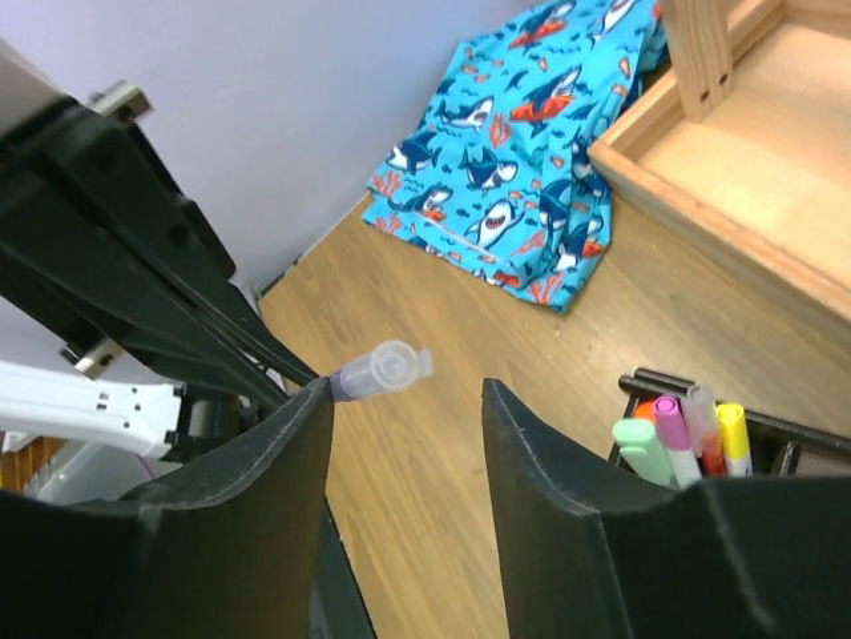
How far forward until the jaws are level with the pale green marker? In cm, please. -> Approx. 3.8 cm
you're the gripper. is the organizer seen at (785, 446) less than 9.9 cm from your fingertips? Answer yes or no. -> No
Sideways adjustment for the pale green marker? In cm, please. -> Right: 11.5 cm
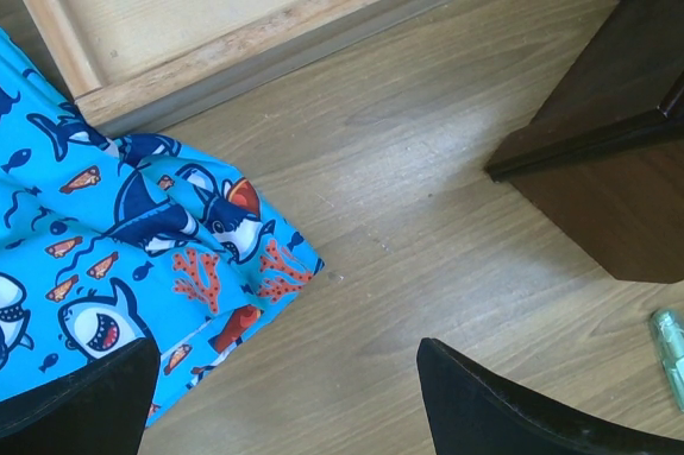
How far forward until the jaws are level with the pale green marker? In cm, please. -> Approx. 11.7 cm
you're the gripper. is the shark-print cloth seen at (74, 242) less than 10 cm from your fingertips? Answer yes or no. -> No
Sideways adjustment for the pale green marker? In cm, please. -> Right: 27.3 cm
